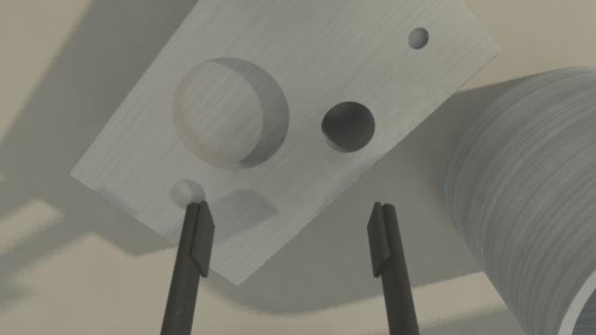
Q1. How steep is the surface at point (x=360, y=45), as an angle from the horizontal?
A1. 0 deg

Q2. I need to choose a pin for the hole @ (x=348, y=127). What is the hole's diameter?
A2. 1.8 cm

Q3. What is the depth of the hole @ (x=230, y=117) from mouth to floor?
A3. 0.6 cm

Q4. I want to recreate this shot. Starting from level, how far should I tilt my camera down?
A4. 65 deg

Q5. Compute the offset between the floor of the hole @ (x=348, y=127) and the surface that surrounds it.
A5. 3.3 cm

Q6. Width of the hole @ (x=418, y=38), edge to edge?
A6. 0.6 cm

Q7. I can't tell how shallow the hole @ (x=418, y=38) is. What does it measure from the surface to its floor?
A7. 0.3 cm

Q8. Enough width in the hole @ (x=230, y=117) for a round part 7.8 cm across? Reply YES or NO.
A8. NO

